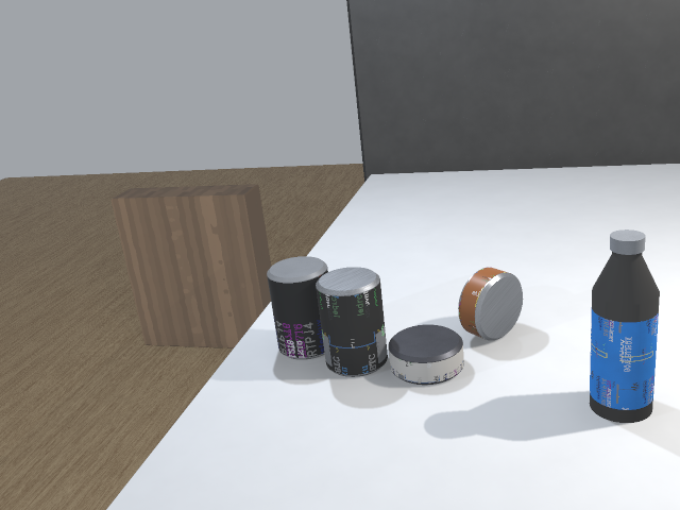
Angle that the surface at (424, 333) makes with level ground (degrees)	0°
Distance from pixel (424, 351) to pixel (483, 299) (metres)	0.099 meters
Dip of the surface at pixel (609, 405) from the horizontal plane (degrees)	89°
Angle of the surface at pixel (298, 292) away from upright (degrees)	0°
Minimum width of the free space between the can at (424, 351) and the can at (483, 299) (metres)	0.023 meters
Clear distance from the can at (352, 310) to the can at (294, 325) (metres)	0.006 meters
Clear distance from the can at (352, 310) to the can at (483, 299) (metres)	0.091 meters
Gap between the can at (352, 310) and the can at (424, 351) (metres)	0.005 meters
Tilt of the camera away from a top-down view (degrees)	69°
